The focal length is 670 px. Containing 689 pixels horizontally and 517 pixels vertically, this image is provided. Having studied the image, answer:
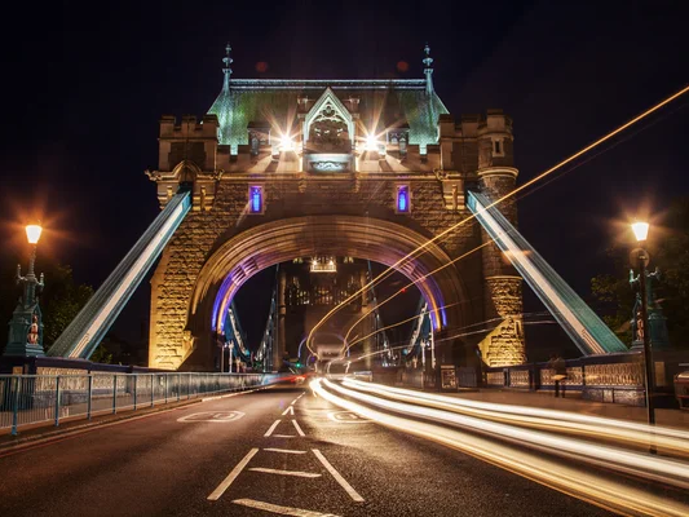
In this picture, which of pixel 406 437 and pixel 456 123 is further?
pixel 456 123

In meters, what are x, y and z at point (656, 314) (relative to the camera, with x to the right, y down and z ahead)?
(7.32, 1.32, 15.73)

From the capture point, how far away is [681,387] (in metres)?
14.0

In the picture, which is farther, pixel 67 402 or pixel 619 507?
pixel 67 402

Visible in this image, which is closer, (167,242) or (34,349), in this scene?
(34,349)

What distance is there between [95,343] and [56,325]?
1606 centimetres

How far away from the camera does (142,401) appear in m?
18.1

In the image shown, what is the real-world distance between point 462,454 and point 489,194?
1110 inches

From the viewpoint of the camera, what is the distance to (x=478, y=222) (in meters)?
35.8

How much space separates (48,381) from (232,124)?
103ft

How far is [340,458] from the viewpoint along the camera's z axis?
814 cm

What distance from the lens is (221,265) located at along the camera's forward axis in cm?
3698

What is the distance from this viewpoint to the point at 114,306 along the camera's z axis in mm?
28238

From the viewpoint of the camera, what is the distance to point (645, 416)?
12.5 meters

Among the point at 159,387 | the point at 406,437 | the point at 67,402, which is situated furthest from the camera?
the point at 159,387

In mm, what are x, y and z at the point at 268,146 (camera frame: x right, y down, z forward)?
(-4226, -6199, 37018)

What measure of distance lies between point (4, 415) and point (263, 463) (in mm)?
5117

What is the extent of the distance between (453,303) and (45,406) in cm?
2680

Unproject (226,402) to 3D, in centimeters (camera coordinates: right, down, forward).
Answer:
(-375, 460, 2132)

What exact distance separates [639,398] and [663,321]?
1911 mm

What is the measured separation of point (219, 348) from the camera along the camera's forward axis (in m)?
39.9

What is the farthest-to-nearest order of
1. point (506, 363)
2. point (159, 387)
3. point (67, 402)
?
point (506, 363)
point (159, 387)
point (67, 402)

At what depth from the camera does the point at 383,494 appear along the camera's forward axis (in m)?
5.95
